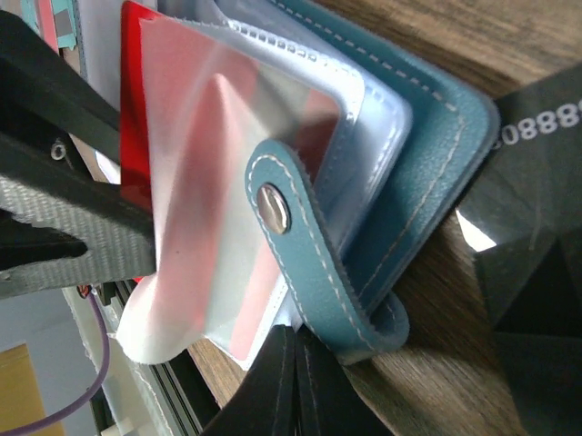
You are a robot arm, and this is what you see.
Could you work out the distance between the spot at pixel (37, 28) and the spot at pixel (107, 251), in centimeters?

It comes to 30.4 centimeters.

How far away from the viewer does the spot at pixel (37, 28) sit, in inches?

The depth is 11.1 inches.

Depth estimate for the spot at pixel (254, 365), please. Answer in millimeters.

Estimated at 70 millimeters.

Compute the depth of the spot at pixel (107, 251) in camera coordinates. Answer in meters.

The spot at pixel (107, 251) sits about 0.079 meters away.

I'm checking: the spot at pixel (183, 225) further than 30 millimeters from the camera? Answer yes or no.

yes

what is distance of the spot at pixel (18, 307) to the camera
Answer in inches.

The camera is 129.6 inches from the spot at pixel (18, 307).

